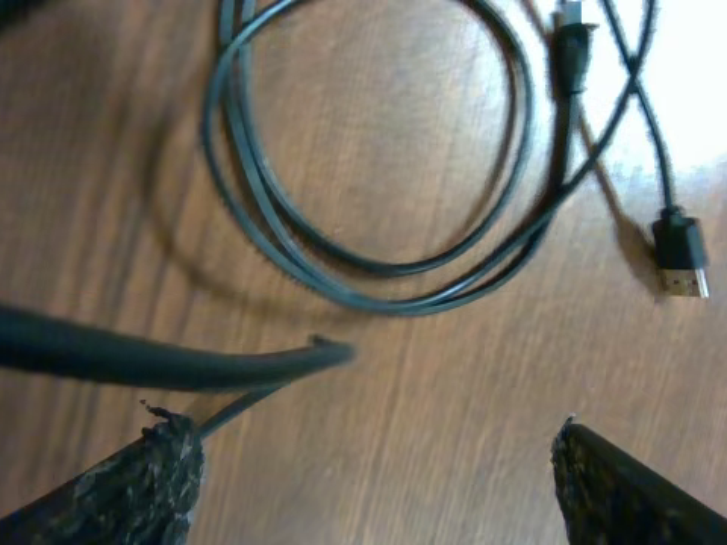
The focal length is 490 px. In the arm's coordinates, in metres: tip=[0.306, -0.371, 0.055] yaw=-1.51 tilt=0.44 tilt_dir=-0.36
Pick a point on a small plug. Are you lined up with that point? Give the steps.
Small plug: at (679, 241)
Spot straight below the gripper: (349, 368)
Offset right in the image ≈ 0.111 m
Offset up in the image ≈ 0.041 m
Image right, in the arm's axes = (cos(yaw), sin(yaw)) = (cos(-1.51), sin(-1.51)) = (0.061, -0.998)
Image up, in the arm's axes = (-sin(yaw), cos(yaw)) = (0.998, 0.061)
Move = offset right × image right + offset up × image up = 0.111 × (0.061, -0.998) + 0.041 × (0.998, 0.061) = (0.048, -0.108) m
New position = tip + move = (0.306, -0.371) + (0.048, -0.108) = (0.354, -0.479) m
Length of the move = √(0.048² + (-0.108)²) = 0.118 m
Lined up (within 0.02 m)? 0.118 ≥ 0.02, so no
